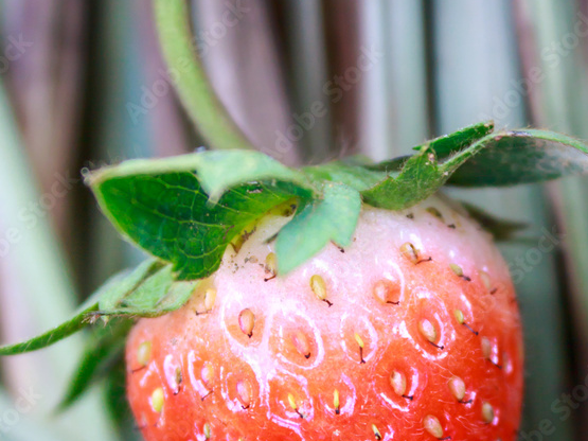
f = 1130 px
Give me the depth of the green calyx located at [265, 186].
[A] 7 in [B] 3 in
B
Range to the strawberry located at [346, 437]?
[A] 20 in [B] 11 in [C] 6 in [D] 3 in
D
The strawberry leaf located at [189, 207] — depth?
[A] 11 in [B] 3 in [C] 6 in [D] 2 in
B
